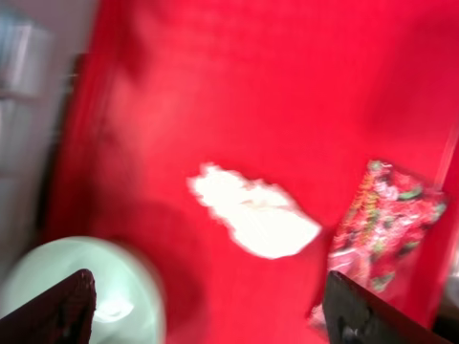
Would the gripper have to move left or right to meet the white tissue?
right
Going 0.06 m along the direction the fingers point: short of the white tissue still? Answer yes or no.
yes
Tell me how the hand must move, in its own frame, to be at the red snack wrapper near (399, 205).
0.139 m to the right, 0.046 m down, 0.124 m forward
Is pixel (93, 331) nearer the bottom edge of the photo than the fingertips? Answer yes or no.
yes
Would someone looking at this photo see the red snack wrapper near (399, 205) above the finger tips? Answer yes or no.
yes
